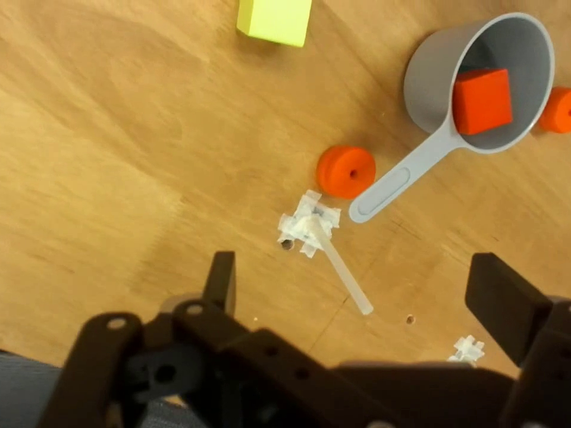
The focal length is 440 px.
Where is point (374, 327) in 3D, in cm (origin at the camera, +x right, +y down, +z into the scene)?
(7.9, 10.2, 39.2)

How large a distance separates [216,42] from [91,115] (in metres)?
0.085

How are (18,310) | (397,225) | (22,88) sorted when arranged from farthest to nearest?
(397,225) > (18,310) > (22,88)

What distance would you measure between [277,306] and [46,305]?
0.530 feet

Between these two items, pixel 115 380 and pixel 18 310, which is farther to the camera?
pixel 18 310

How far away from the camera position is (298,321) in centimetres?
35.5

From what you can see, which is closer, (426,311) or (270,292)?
(270,292)

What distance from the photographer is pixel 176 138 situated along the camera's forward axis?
26.9 centimetres

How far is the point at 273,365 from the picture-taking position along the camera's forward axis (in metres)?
0.087

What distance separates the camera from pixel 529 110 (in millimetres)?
307

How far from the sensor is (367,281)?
14.59 inches

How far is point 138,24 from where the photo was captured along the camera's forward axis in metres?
0.241

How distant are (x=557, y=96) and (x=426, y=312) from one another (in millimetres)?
215

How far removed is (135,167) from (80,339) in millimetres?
180

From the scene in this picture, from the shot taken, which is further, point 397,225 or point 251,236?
point 397,225

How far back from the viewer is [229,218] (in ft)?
0.987

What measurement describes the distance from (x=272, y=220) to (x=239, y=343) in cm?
22.3

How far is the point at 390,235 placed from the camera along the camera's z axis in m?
0.364

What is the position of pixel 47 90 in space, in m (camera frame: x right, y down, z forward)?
(-0.129, -0.067, 0.233)

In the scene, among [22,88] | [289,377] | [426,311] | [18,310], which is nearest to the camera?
[289,377]

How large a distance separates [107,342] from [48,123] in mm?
185

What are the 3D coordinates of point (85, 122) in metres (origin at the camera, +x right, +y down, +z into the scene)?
(-0.114, -0.052, 0.246)

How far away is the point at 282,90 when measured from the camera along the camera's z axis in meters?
0.286
